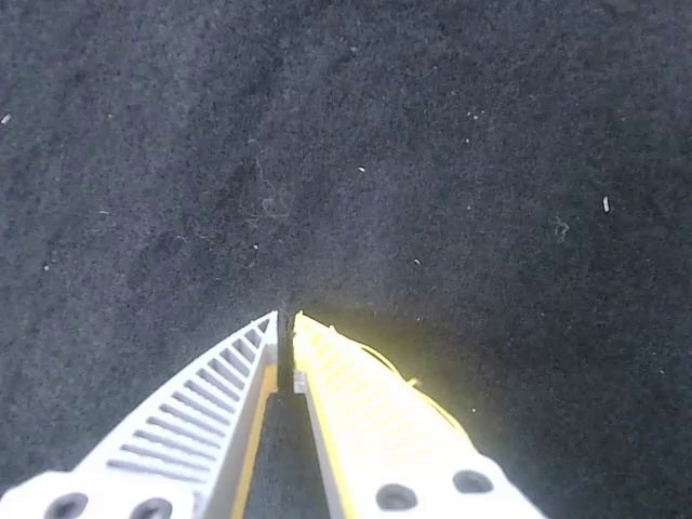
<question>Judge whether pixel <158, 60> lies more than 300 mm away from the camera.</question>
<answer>Nope.</answer>
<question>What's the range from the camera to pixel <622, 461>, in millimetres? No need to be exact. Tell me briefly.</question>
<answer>Pixel <622, 461> is at a depth of 129 mm.</answer>
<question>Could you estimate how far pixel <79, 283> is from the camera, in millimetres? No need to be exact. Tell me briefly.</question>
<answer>The distance from the camera to pixel <79, 283> is 137 mm.</answer>
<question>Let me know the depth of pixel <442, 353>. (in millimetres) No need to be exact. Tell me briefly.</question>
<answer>Pixel <442, 353> appears at a camera distance of 132 mm.</answer>
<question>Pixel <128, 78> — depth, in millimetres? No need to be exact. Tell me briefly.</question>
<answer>The camera is separated from pixel <128, 78> by 140 mm.</answer>
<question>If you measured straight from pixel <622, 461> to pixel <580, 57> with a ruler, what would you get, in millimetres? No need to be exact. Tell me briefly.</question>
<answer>The distance of pixel <622, 461> from pixel <580, 57> is about 109 mm.</answer>
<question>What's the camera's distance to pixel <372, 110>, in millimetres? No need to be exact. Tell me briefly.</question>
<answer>The depth of pixel <372, 110> is 138 mm.</answer>
